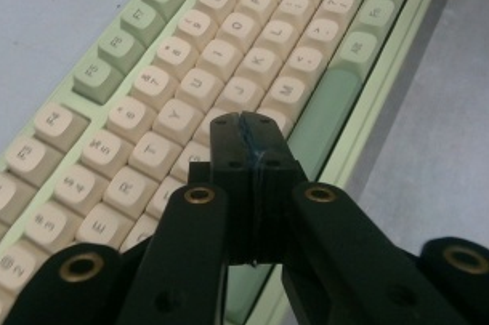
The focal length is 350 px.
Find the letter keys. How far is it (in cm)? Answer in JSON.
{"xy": [202, 93], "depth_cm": 15.7}
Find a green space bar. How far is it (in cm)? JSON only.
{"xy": [326, 106], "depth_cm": 14.9}
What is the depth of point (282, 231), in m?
0.090
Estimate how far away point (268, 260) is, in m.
0.091
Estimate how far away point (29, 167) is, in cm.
14.5
